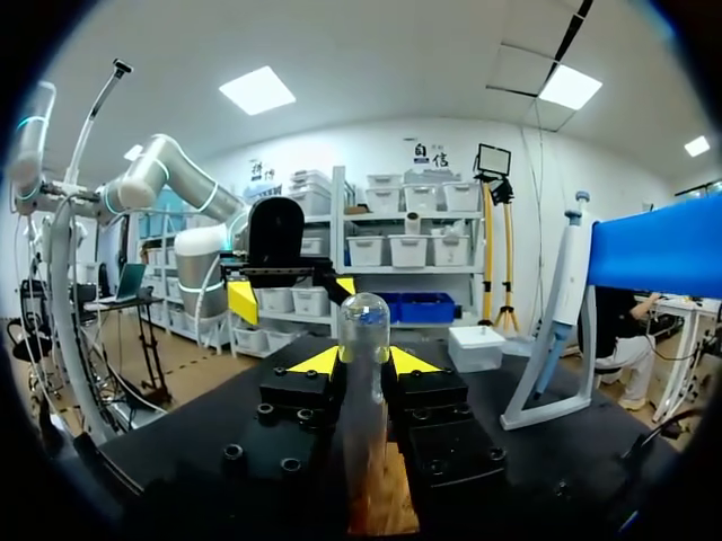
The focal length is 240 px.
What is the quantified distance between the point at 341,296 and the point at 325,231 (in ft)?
7.25

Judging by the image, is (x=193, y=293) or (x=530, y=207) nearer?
(x=193, y=293)

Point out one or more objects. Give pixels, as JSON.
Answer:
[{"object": "test tube", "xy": [363, 327]}]

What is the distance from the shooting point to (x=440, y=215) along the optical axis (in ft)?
5.67

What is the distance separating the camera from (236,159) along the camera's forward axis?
9.119ft

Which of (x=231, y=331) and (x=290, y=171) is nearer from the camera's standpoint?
(x=231, y=331)

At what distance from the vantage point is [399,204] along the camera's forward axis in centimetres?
191.9

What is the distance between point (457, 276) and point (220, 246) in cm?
218.9

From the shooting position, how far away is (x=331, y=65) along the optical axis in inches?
59.80

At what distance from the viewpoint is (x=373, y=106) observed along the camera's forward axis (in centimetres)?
216.7

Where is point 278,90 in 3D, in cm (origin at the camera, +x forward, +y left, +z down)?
(170.9, 83.4, -164.2)

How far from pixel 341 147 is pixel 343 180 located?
86.7cm

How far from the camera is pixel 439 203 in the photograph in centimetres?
182.9

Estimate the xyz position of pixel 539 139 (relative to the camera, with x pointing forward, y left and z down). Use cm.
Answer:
(200.9, -210.5, -150.5)

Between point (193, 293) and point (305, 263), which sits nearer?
point (305, 263)

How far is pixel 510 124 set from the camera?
208.9cm

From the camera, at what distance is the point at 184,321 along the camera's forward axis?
2.36m

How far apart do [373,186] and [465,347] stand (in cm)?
172.9
